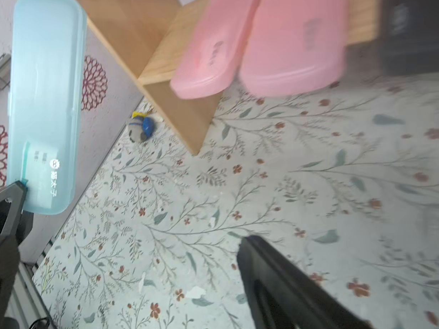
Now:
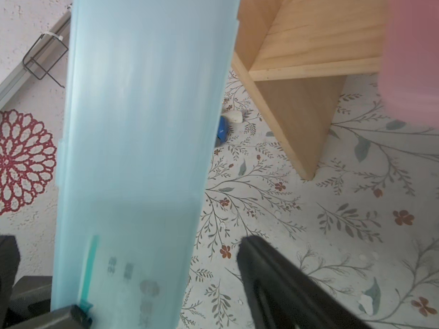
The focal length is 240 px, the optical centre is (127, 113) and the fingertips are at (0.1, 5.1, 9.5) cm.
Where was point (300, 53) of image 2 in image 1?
[161, 66]
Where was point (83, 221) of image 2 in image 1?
[21, 135]
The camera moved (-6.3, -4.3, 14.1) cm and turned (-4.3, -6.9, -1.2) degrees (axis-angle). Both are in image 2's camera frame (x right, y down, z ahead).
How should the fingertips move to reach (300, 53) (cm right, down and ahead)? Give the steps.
In image 1: (161, 66)
Lens distortion: small
With the camera's turn undone = (161, 66) rotated by (4.3, 6.9, 1.2) degrees = (193, 47)
Shift in x = 193 - 300 = -107 px
Pixels from centre = 193 - 127 = 66 px
Depth = (focal length * move right - pixels from centre * move ahead) / shift = (240 * (-6.3) - 66 * 14.1) / (-107) = (-1512 - 930.6) / (-107) = -2442.6 / (-107) = 22.8 cm
Right of the camera ~ 16.4 cm
Down from the camera ~ -5.3 cm
From the fingertips = (right, down, depth) - fingertips = (16.4, -5.3, 22.8) - (0.1, 5.1, 9.5) = (16.3, -10.4, 13.3) cm
Between the fingers? no
